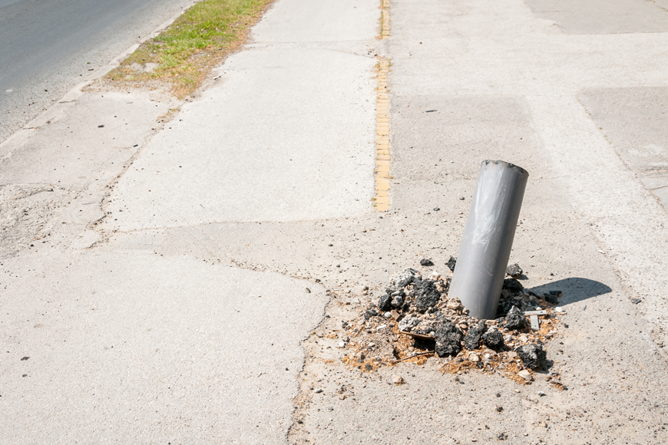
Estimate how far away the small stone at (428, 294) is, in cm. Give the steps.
Edges: (424, 279), (424, 312)
Real span ≈ 24.0 cm
Span in pixels = 312 − 279 = 33 px
Focal length ≈ 530 px
Depth = focal length × real span / span in pixels = 530 × 24.0 / 33 = 385.5 cm
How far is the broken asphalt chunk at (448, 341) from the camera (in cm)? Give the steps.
Edges: (448, 322), (448, 355)
Real span ≈ 21.9 cm
Span in pixels = 355 − 322 = 33 px
Depth = focal length × real span / span in pixels = 530 × 21.9 / 33 = 351.7 cm
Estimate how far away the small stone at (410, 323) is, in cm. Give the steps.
Edges: (399, 330), (416, 317)
Real span ≈ 14.7 cm
Span in pixels = √((416 − 399)² + (330 − 317)²) = 21 px
Depth = focal length × real span / span in pixels = 530 × 14.7 / 21 = 371.0 cm
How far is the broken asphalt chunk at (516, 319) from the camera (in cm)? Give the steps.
Edges: (512, 305), (512, 329)
Real span ≈ 16.8 cm
Span in pixels = 329 − 305 = 24 px
Depth = focal length × real span / span in pixels = 530 × 16.8 / 24 = 371.0 cm
